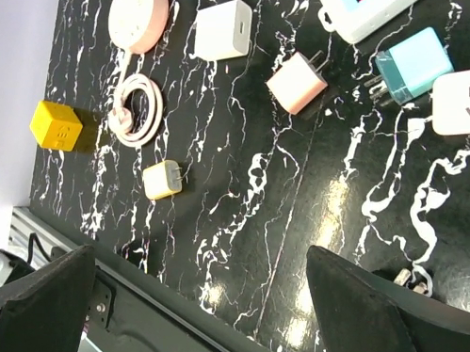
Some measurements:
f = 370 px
(1) What's the distance from my viewpoint to the pink plug at (297, 82) in centimeters? Return JSON.
Solution: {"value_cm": 35.1}
(2) Quick one: is the white adapter at (221, 30) under 3 cm wide? Return JSON.
Solution: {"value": false}
(3) Along the viewing direction, how far away is the white socket block at (469, 102) in centimeters? Return JSON.
Solution: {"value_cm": 26.0}
(4) Measured side to side, is the small yellow plug at (161, 178) larger than 12 cm? Return JSON.
Solution: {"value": false}
(5) the yellow cube at (56, 126) vs the small yellow plug at (161, 178), which is further away
Return JSON.
Solution: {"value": "yellow cube"}
(6) dist the small yellow plug at (161, 178) to the teal plug at (413, 64) in centimeters? Return JSON.
Solution: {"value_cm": 29.7}
